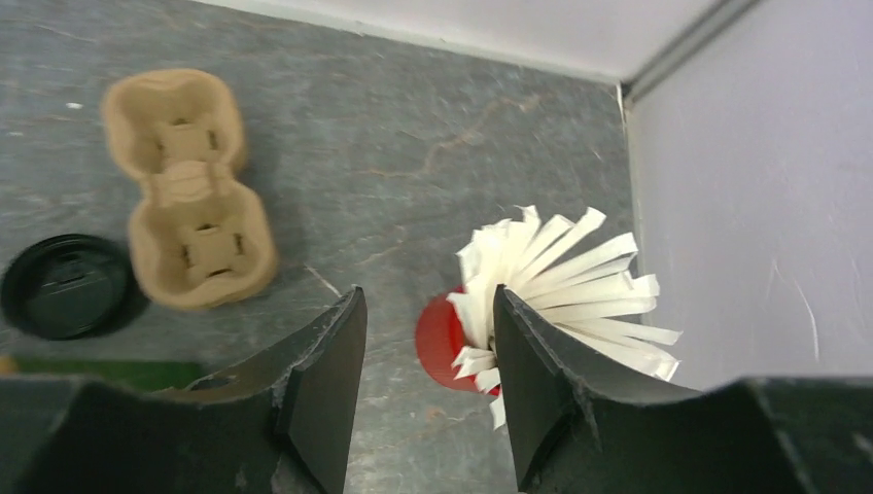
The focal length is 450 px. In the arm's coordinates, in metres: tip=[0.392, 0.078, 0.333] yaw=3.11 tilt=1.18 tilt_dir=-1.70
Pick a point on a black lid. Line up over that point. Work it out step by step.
Black lid: pixel (68, 288)
Spot straight below the gripper: (357, 351)
Gap right in the picture ≈ -0.256 m
Gap up in the picture ≈ 0.049 m
Picture right, in the arm's axes = (cos(yaw), sin(yaw)) = (cos(3.11), sin(3.11)) = (-1.000, 0.032)
Picture up, in the arm's axes = (-sin(yaw), cos(yaw)) = (-0.032, -1.000)
Move = gap right × picture right + gap up × picture up = -0.256 × (-1.000, 0.032) + 0.049 × (-0.032, -1.000) = (0.254, -0.057) m
Target = tip + move = (0.392, 0.078) + (0.254, -0.057) = (0.646, 0.021) m
Distance to move = √(0.254² + (-0.057)²) = 0.260 m
Already lined up (within 0.02 m)? 0.260 ≥ 0.02, so no
